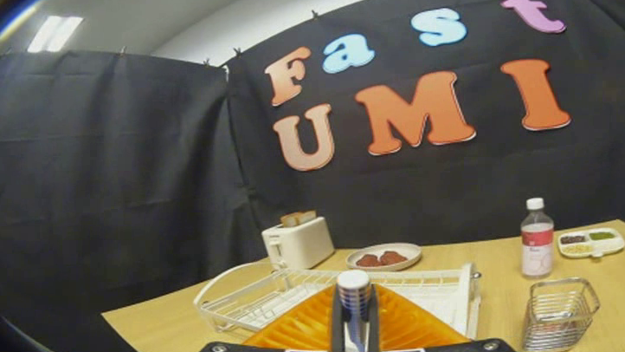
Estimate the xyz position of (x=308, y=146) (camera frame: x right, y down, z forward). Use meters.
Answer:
(-0.016, -0.130, 1.068)

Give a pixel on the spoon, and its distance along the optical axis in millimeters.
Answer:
(354, 299), 108 millimeters

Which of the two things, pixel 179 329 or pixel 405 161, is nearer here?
pixel 179 329

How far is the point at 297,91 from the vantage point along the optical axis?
1088mm

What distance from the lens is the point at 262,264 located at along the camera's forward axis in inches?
35.81

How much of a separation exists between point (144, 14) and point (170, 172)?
1.431 m

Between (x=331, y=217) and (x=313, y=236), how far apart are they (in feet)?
0.842

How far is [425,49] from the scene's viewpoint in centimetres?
78.6

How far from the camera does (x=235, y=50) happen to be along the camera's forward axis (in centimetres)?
135.0

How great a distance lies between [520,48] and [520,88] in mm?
159

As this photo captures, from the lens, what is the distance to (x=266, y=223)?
3.975ft

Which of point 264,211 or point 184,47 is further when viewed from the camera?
point 184,47

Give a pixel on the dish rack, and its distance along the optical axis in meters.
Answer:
(270, 295), 0.586 meters

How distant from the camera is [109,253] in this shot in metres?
0.796

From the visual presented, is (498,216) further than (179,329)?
Yes

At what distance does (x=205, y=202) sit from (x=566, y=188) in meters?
1.310

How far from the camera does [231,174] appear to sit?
1.224 metres

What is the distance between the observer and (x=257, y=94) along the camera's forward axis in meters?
1.215

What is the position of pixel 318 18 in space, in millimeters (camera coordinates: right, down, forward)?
(4, -754, 1017)
